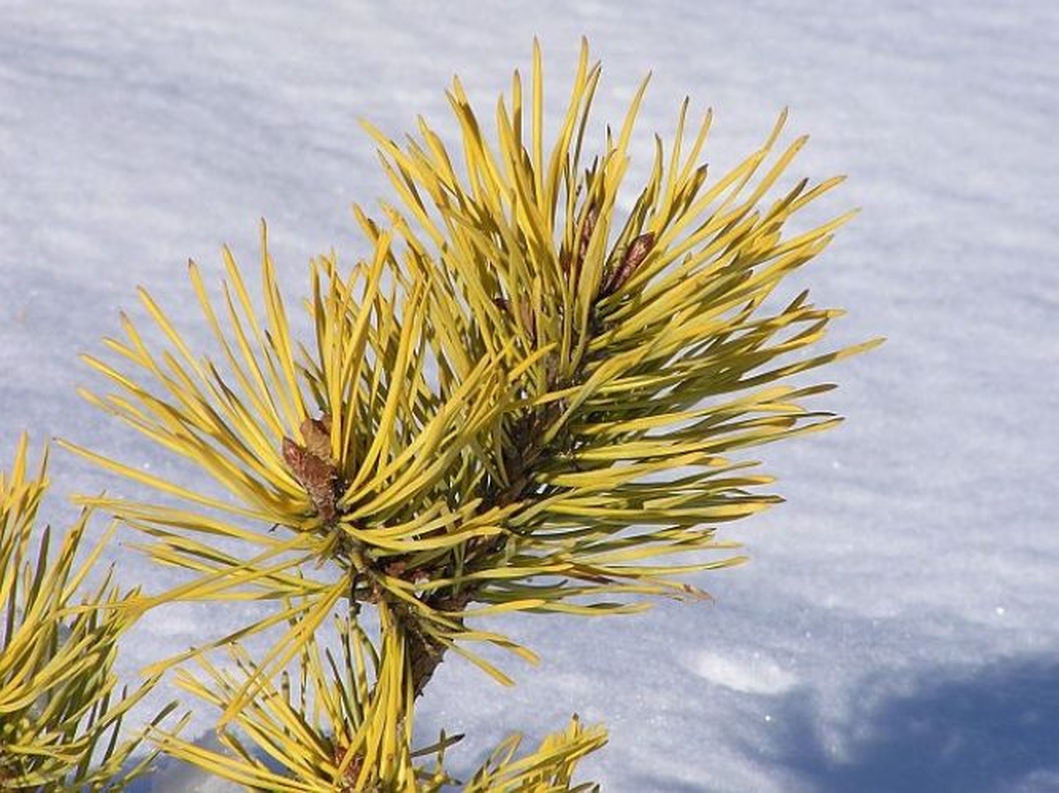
Straight-line distance, the spot at pixel (647, 375) to the reddish brown bud scale at pixel (314, 465)?
[a] 5 cm [b] 10 cm
a
Straight-line distance, the spot at pixel (563, 421) to the spot at pixel (341, 530)?
[a] 1 cm [b] 3 cm [c] 2 cm
b
Estimate the camera's range to the reddish brown bud scale at pixel (314, 465).
[a] 58 cm [b] 7 cm [c] 29 cm [d] 15 cm
c
Can you tell if the spot at pixel (420, 652) is more than 10 cm away from the camera?
[a] No [b] Yes
b
Report the depth value at the spot at pixel (341, 530).
[a] 17 cm [b] 30 cm [c] 10 cm
b
